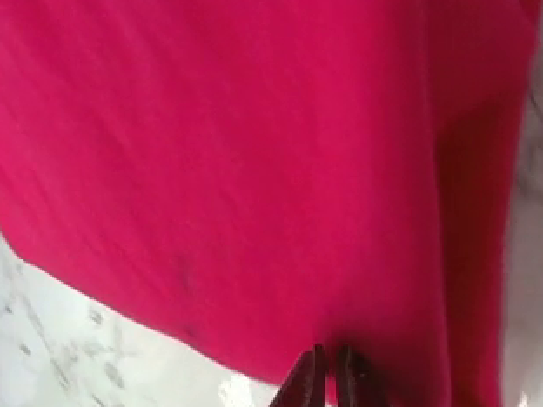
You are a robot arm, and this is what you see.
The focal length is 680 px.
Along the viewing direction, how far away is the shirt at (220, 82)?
139mm
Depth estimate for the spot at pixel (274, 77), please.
130mm
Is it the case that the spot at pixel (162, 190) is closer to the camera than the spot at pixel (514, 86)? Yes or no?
No
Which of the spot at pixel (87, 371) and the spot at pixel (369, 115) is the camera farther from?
The spot at pixel (87, 371)
